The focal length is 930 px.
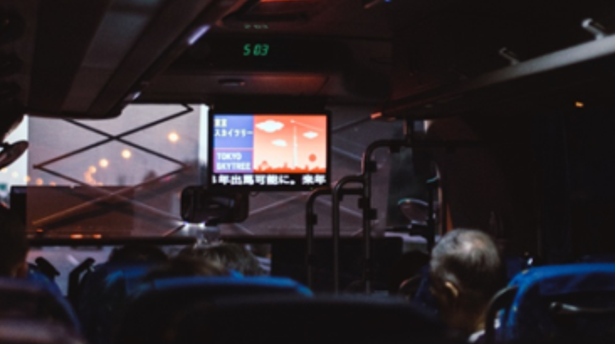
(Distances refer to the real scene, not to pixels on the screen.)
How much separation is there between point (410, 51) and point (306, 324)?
6792 mm

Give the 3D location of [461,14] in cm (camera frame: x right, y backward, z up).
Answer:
(128, -786, 133)

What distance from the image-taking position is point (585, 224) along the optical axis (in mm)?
7353

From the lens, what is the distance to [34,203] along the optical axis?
43.8ft

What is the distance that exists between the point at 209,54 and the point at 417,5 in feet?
7.66

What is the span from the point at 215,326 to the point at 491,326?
8.22 feet

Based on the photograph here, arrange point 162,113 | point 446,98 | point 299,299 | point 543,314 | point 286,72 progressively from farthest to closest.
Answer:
point 162,113, point 286,72, point 446,98, point 543,314, point 299,299

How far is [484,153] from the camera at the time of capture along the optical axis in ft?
27.7

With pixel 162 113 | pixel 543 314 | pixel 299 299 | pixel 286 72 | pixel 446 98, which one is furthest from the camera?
pixel 162 113

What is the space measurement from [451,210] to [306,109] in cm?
203

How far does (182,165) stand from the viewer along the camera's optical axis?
1470 cm

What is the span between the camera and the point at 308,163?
10052 millimetres

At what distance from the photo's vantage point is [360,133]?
51.6 ft

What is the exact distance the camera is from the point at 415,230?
865 cm

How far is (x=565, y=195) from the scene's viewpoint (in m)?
7.45

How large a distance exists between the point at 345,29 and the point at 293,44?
0.56 meters

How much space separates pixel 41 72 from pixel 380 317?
5.87m

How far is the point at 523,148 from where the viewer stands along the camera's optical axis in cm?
784

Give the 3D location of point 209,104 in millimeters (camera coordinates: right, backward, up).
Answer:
(-1079, -10092, 736)

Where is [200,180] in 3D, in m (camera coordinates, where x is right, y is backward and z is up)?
(-1.75, -15.12, -0.14)

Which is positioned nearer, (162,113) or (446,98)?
(446,98)

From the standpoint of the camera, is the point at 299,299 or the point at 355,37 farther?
the point at 355,37

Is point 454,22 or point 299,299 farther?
point 454,22
